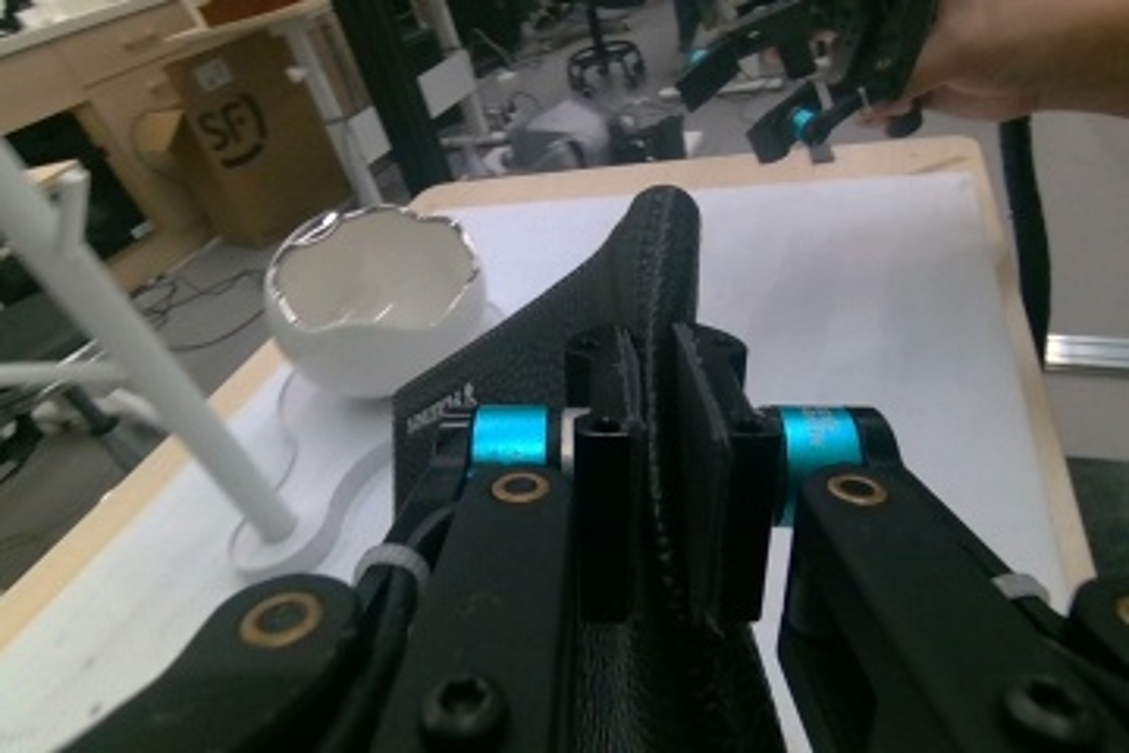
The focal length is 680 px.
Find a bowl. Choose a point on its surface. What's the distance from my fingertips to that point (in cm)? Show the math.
Where the fingertips would meet: at (648, 421), depth ≈ 11.4 cm
Bowl: at (374, 274), depth ≈ 47.5 cm
Ahead = object depth − fingertip depth = 47.5 − 11.4 = 36.1 cm
Right of the fingertips ≈ -16.0 cm
Down from the fingertips ≈ -7.9 cm
Total distance = √(ahead² + right² + down²) = √(36.1² + (-16.0)² + (-7.9)²) = 40.3 cm
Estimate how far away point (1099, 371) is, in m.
1.20
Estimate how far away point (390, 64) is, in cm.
134.4
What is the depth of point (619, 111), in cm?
236.6
